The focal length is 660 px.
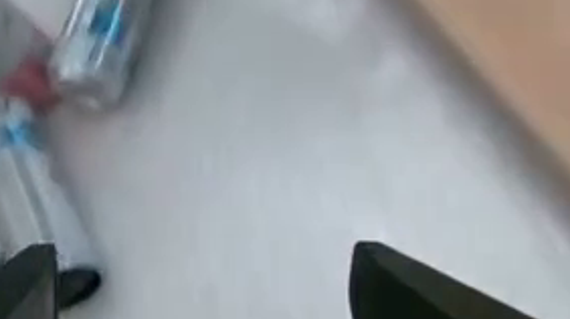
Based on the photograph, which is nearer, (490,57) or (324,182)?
(490,57)

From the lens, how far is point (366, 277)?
0.107m

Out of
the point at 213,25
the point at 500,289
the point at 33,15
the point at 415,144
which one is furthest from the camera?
the point at 33,15

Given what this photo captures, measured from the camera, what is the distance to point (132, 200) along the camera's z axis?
1.485 feet

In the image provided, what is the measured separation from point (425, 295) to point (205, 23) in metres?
0.429

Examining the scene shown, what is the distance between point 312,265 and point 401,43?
155mm

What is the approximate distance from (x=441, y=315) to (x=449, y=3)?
0.338 meters

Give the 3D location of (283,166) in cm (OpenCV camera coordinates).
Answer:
(-0.3, 0.5, 43.4)

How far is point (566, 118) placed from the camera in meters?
0.356

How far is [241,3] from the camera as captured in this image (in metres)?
0.494

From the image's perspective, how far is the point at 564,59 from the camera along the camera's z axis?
0.368 metres

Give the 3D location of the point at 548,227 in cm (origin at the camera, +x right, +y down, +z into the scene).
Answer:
(13.5, 3.6, 38.1)

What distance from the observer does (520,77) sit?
0.370m

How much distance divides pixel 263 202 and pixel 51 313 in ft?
1.134

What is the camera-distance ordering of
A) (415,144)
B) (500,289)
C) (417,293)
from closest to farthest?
(417,293) < (500,289) < (415,144)

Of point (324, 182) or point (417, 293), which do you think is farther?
point (324, 182)

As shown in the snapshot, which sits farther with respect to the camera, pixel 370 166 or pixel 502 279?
pixel 370 166

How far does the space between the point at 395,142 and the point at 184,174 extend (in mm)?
138

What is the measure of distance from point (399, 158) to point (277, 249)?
91mm

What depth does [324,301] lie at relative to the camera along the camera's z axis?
0.394 metres

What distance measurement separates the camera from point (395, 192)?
16.09 inches

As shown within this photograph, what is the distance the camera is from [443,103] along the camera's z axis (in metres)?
0.423

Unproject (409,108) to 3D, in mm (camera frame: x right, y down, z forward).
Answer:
(73, -31, 427)
